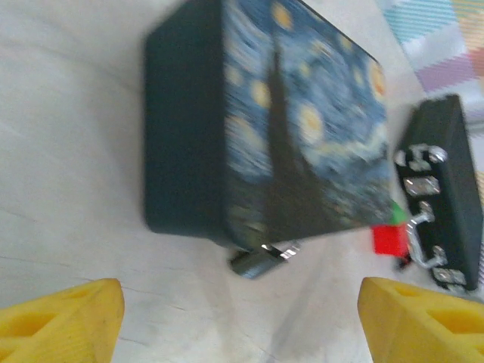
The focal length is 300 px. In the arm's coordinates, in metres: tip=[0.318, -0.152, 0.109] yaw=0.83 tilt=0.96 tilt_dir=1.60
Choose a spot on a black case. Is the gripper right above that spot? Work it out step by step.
Black case: at (432, 156)
Going straight down, the gripper lands at: (116, 269)
Offset right in the picture ≈ 0.404 m
Offset up in the picture ≈ 0.117 m
Picture right, in the arm's axes = (cos(yaw), sin(yaw)) = (cos(0.83), sin(0.83)) = (0.675, 0.738)
Picture up, in the arm's axes = (-sin(yaw), cos(yaw)) = (-0.738, 0.675)
Move = offset right * picture right + offset up * picture up = 0.404 * (0.675, 0.738) + 0.117 * (-0.738, 0.675) = (0.186, 0.377) m
New position = tip + move = (0.318, -0.152) + (0.186, 0.377) = (0.504, 0.225) m
Length of the move = sqrt(0.186^2 + 0.377^2) = 0.420 m
Lined up (within 0.02 m)? 0.420 >= 0.02, so no
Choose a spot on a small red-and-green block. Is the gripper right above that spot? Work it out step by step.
Small red-and-green block: at (390, 238)
Going straight down, the gripper lands at: (116, 269)
Offset right in the picture ≈ 0.324 m
Offset up in the picture ≈ 0.007 m
Picture right, in the arm's axes = (cos(yaw), sin(yaw)) = (cos(0.83), sin(0.83)) = (0.675, 0.738)
Picture up, in the arm's axes = (-sin(yaw), cos(yaw)) = (-0.738, 0.675)
Move = offset right * picture right + offset up * picture up = 0.324 * (0.675, 0.738) + 0.007 * (-0.738, 0.675) = (0.214, 0.244) m
New position = tip + move = (0.318, -0.152) + (0.214, 0.244) = (0.532, 0.092) m
Length of the move = sqrt(0.214^2 + 0.244^2) = 0.325 m
Lined up (within 0.02 m)? 0.325 >= 0.02, so no
